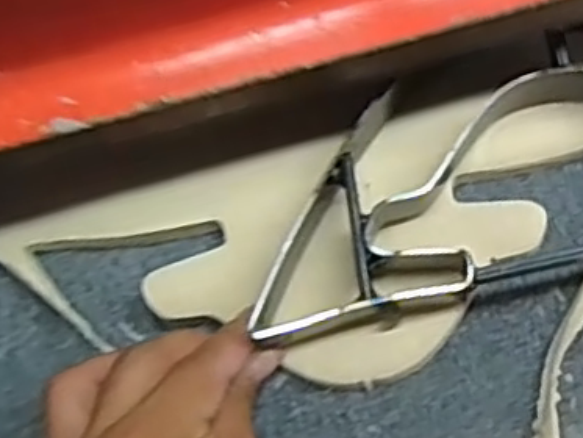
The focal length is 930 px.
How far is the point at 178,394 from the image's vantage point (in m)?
0.329

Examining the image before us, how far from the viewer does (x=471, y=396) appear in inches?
14.62

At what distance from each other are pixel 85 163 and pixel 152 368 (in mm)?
97

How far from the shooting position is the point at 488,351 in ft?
1.234

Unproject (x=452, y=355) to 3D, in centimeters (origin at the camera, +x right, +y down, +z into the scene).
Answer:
(6.7, 5.6, 37.8)

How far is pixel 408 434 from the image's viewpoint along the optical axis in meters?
0.371

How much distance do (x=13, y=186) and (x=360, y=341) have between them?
0.515 ft

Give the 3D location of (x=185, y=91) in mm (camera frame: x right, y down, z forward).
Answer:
(-37, -44, 327)

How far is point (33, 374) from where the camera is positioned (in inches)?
15.60

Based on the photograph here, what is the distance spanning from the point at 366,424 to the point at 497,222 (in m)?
0.099

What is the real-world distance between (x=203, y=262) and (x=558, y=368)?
0.150 metres

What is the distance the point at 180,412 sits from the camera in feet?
1.065

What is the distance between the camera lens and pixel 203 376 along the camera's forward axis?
1.104ft

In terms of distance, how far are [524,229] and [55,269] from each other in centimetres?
20.0

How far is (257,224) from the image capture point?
391mm

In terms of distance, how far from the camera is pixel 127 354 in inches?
13.89

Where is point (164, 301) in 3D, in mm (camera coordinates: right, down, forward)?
(-50, 33, 380)
